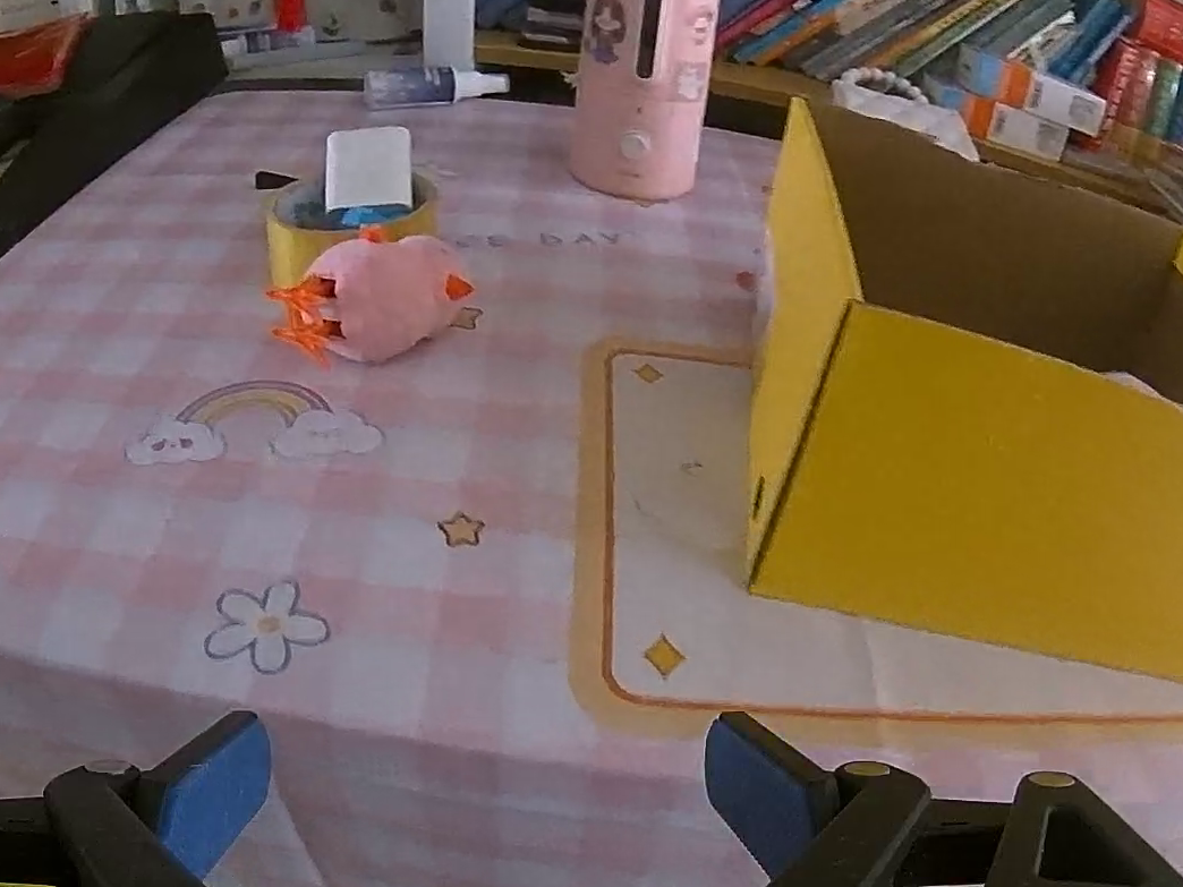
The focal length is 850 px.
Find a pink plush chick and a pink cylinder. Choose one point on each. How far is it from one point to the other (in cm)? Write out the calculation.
Pink plush chick: pixel (377, 295), depth ~ 34.5 cm
Pink cylinder: pixel (655, 3), depth ~ 41.6 cm
Gap in the image plane ~ 25.0 cm
Depth gap = 41.6 - 34.5 = 7.1 cm
Distance = sqrt(gap in the image plane**2 + depth gap**2) = sqrt(25.0**2 + 7.1**2) = 26.0 cm
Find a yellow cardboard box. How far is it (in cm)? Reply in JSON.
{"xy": [951, 463], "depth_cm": 22.3}
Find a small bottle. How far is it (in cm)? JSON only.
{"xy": [390, 85], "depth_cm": 61.1}
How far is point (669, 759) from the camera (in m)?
0.239
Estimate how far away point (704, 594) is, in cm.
28.3
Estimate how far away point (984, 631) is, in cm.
26.4
